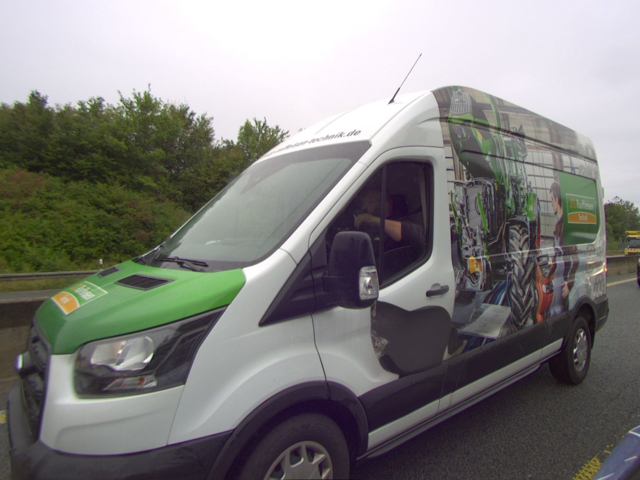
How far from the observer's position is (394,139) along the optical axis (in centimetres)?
244

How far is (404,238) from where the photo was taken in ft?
8.37

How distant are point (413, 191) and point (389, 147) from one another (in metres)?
0.76

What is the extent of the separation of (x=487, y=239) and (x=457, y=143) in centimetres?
73

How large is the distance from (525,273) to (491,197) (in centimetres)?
75

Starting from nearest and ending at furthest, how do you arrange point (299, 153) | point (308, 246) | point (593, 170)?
point (308, 246) < point (299, 153) < point (593, 170)

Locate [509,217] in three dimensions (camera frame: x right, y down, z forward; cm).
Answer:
(148, -17, 311)

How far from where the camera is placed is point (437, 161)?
2.62 metres

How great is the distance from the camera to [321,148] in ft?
9.08

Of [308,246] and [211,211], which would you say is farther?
[211,211]

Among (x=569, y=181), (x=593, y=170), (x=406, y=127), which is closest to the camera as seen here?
(x=406, y=127)

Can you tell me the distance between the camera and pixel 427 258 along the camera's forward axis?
2.55m

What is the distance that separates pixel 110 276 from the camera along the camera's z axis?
2.39 meters

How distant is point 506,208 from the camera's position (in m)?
3.12

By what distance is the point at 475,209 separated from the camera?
113 inches

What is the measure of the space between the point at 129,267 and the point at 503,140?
2925 millimetres

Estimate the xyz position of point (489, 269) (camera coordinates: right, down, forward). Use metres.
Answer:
(1.23, 0.20, 2.88)

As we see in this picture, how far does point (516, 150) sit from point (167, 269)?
9.39 ft

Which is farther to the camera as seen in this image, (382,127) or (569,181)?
(569,181)

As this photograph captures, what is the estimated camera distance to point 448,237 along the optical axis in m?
2.67

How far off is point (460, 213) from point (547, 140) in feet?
5.75

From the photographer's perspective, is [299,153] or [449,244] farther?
[299,153]

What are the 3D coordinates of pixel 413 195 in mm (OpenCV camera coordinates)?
(721, -336, 3075)
